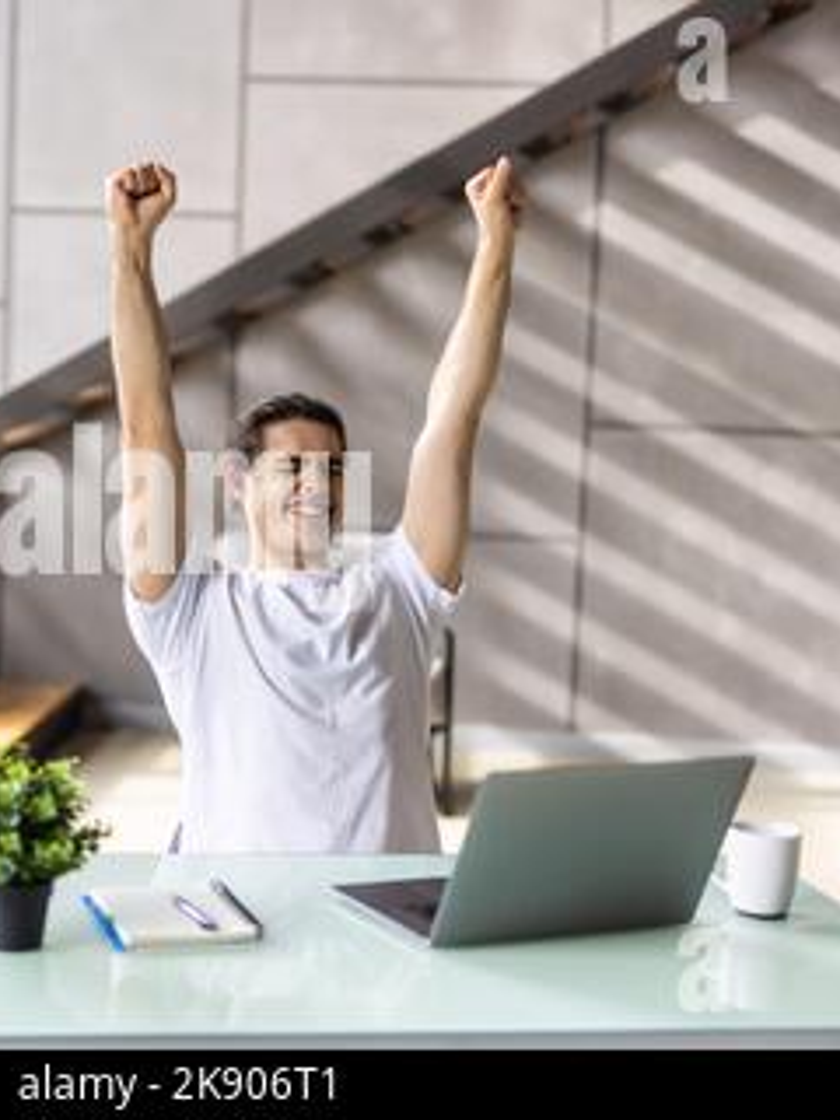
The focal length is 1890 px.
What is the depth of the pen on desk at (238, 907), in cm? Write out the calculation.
Endpoints: (213, 880), (263, 934)
Actual size ~ 7.6 cm
Size in pixels = sqrt((263 - 213)**2 + (934 - 880)**2) = 74 px
Depth = focal length * actual size / size in pixels = 1890 * 7.6 / 74 = 194.1 cm
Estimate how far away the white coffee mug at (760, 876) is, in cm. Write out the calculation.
Endpoints: (761, 823), (761, 919)
Actual size ~ 10.0 cm
Size in pixels = 919 - 823 = 96 px
Depth = focal length * actual size / size in pixels = 1890 * 10.0 / 96 = 196.9 cm
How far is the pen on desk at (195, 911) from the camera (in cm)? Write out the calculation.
Endpoints: (172, 896), (217, 930)
Actual size ~ 5.6 cm
Size in pixels = sqrt((217 - 172)**2 + (930 - 896)**2) = 56 px
Depth = focal length * actual size / size in pixels = 1890 * 5.6 / 56 = 189.0 cm
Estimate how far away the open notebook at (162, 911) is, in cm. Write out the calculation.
Endpoints: (92, 919), (249, 910)
Actual size ~ 15.5 cm
Size in pixels = sqrt((249 - 92)**2 + (919 - 910)**2) = 157 px
Depth = focal length * actual size / size in pixels = 1890 * 15.5 / 157 = 186.6 cm
